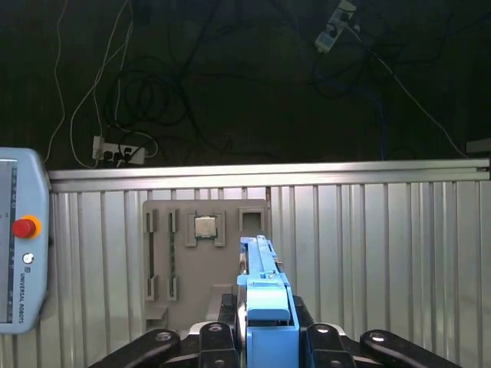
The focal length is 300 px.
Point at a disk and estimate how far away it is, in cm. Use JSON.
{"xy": [265, 280], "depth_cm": 14.2}
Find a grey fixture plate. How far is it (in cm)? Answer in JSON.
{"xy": [203, 268], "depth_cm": 50.5}
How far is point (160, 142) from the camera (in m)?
1.33
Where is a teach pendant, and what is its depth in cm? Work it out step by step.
Pixel: (19, 245)
Endpoints: (24, 149), (24, 332)
Size in the image = 332 − 149 = 183 px
Real size ≈ 29.1 cm
Depth = focal length × real size / size in the image = 300 × 29.1 / 183 = 47.7 cm
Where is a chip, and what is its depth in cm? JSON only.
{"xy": [205, 227], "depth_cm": 49.2}
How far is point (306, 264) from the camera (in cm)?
51.5
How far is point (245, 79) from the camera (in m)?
1.33
